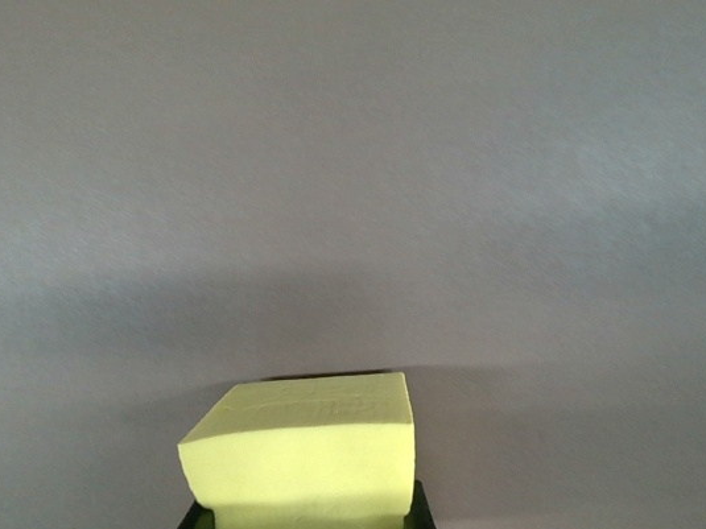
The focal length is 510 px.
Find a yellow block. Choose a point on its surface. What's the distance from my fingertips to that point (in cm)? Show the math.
Where the fingertips would meet: at (312, 504), depth ≈ 16.4 cm
Yellow block: at (300, 465), depth ≈ 13.2 cm
Forward = object depth − fingertip depth = 13.2 − 16.4 = -3.2 cm
Right of the fingertips ≈ -0.1 cm
Down from the fingertips ≈ -2.2 cm
Distance = √(forward² + right² + down²) = √((-3.2)² + (-0.1)² + (-2.2)²) = 3.9 cm
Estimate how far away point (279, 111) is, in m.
0.190
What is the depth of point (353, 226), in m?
0.193
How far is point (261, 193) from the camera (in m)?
0.194
